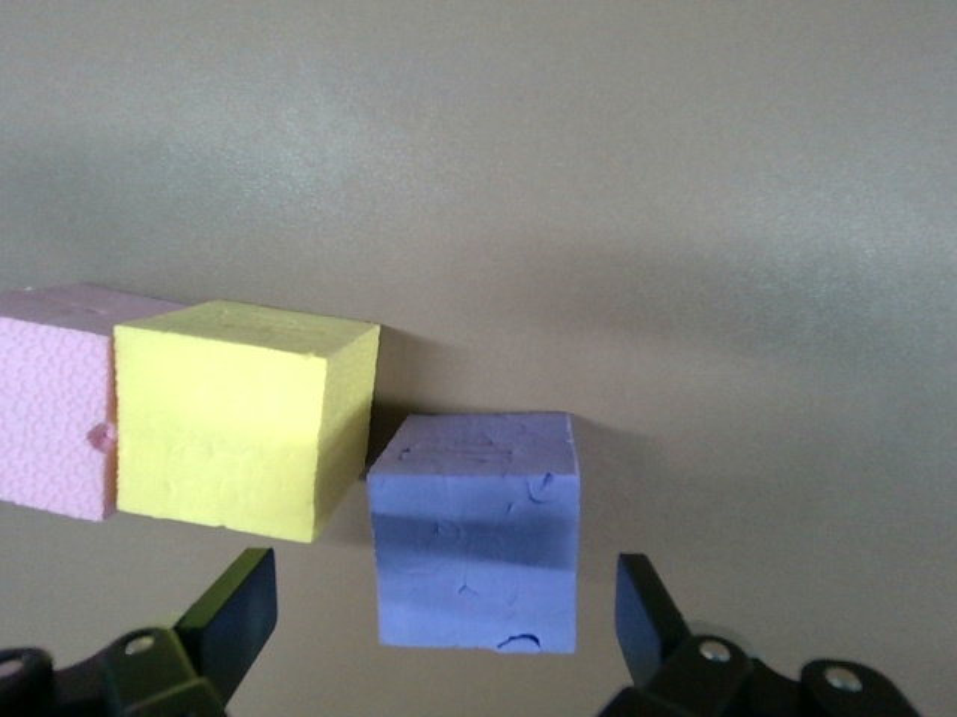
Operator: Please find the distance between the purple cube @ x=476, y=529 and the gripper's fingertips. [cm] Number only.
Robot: 1.7
